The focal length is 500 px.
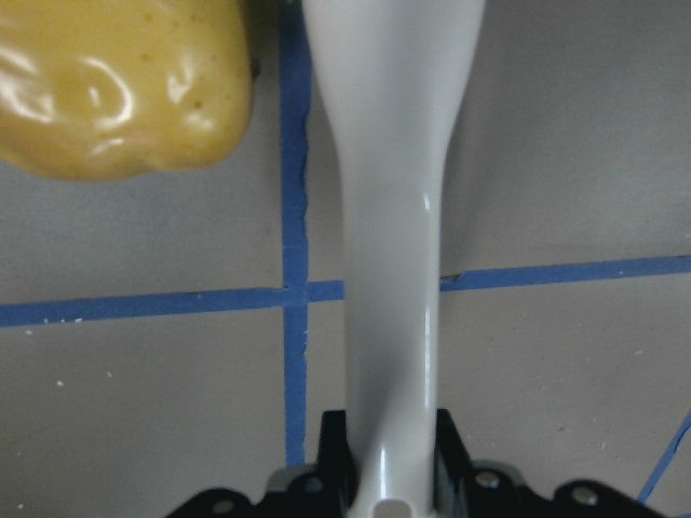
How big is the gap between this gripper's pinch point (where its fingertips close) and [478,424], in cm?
12.6

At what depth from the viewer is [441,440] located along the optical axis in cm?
13.6

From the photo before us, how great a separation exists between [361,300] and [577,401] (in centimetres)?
21.2

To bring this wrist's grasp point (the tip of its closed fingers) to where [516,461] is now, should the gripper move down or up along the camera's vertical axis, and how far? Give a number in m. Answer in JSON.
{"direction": "down", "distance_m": 0.060}

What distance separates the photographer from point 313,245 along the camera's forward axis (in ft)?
0.62

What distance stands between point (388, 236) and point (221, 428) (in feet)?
0.53

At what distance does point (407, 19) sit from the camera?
0.10 metres

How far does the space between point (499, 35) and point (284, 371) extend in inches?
6.11

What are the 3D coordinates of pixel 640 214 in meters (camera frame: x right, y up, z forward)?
(0.125, 0.020, 0.213)

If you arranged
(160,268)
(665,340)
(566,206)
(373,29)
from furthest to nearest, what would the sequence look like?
(665,340)
(566,206)
(160,268)
(373,29)

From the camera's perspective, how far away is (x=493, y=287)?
218mm

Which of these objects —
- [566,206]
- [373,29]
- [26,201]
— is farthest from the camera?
[566,206]

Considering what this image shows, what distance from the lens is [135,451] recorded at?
0.748 ft

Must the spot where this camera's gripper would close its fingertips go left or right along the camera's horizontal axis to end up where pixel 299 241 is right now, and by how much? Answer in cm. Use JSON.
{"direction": "left", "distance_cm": 3.0}

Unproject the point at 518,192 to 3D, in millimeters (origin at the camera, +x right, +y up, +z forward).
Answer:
(67, 27, 195)

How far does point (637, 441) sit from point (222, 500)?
0.30 m

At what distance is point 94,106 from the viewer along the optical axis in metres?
0.11

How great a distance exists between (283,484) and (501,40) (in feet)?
0.48

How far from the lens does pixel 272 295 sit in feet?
0.65

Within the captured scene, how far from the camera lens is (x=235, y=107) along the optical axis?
0.12m

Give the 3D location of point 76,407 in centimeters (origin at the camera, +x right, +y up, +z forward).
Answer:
(-11.2, -6.1, 20.8)

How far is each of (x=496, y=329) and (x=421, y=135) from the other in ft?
0.49

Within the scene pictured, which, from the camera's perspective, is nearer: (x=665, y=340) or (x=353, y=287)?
(x=353, y=287)

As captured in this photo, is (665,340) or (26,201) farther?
(665,340)

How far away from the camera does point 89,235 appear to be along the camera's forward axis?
0.17 metres

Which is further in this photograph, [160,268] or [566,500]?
[160,268]

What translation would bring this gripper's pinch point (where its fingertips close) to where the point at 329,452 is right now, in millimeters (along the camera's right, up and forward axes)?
(-17, 8, -30)
